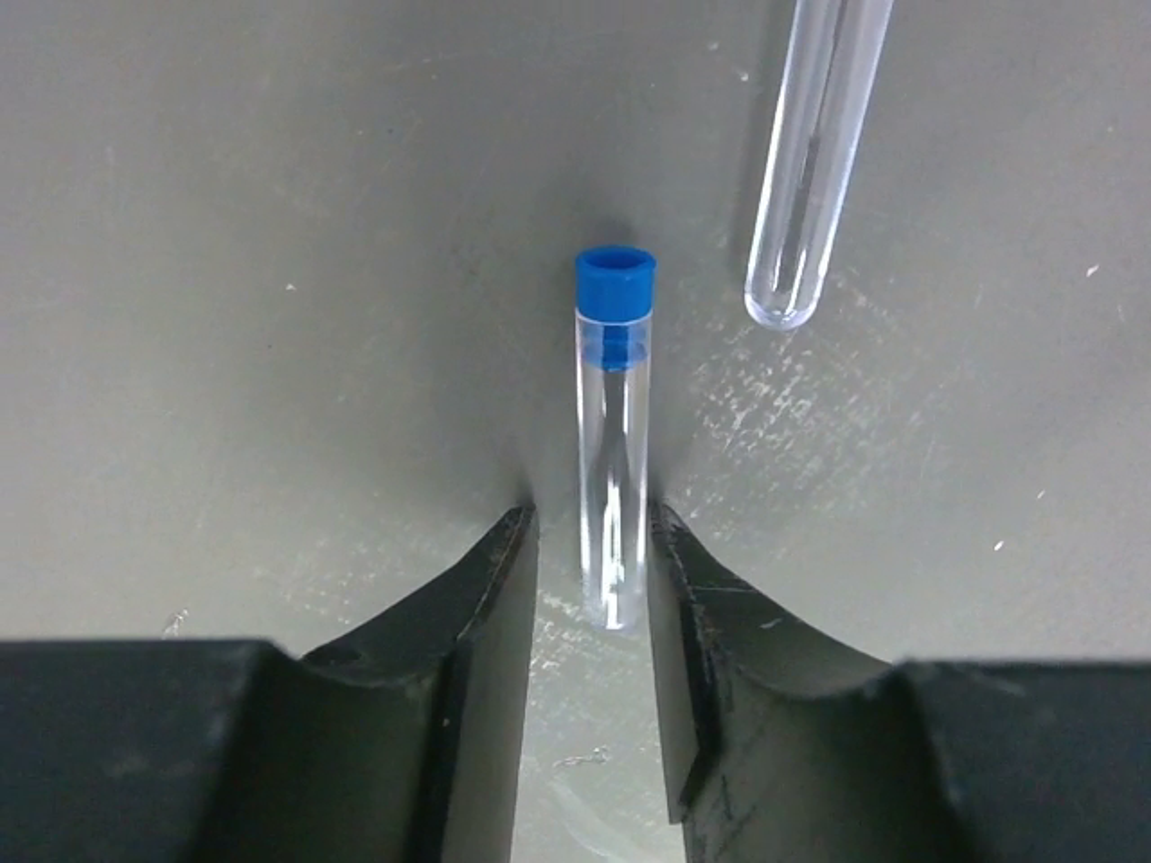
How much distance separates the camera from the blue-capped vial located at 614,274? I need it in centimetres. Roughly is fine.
11 centimetres

